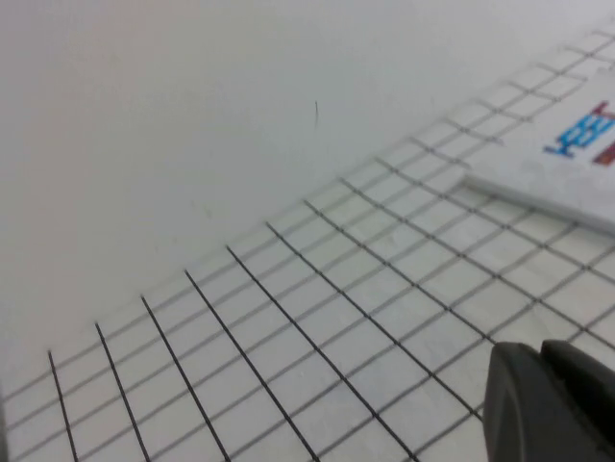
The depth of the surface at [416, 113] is 69.3 centimeters.
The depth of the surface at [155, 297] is 59.0 centimeters.
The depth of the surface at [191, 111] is 53.1 centimeters.
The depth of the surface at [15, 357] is 55.1 centimeters.
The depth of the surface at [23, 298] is 52.8 centimeters.
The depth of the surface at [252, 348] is 49.0 centimeters.
